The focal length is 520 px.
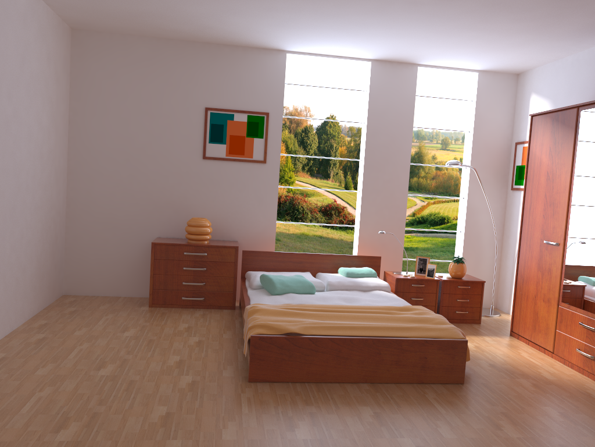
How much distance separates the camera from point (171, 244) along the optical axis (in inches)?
191

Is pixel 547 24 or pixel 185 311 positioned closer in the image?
pixel 547 24

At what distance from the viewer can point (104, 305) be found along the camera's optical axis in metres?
4.83

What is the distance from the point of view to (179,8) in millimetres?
4152

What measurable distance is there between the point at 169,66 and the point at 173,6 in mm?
1041

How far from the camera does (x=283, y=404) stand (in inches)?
115

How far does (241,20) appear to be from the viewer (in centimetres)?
437

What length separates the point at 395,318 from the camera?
12.1 ft

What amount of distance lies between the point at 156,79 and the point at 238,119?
0.89m

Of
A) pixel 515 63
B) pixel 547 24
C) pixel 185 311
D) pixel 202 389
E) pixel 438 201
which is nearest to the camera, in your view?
pixel 202 389

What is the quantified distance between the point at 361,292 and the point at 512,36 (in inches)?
99.8

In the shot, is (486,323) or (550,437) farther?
(486,323)

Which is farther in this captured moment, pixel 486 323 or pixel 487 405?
pixel 486 323

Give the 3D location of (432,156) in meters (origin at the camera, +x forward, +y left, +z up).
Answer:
(7.47, -1.96, 0.96)

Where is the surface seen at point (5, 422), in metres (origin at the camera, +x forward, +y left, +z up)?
(2.51, 1.42, -0.97)

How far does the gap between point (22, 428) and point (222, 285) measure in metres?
2.58

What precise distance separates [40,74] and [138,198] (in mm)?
1448

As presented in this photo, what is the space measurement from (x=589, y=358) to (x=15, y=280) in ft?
14.0

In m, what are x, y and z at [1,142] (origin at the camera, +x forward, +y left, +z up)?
(3.55, 2.04, 0.55)

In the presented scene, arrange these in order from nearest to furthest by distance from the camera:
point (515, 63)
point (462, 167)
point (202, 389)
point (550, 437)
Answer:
point (550, 437)
point (202, 389)
point (515, 63)
point (462, 167)

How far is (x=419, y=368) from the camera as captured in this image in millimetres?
3355

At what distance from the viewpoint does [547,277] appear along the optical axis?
4.21 metres

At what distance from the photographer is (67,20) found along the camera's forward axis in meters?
4.69
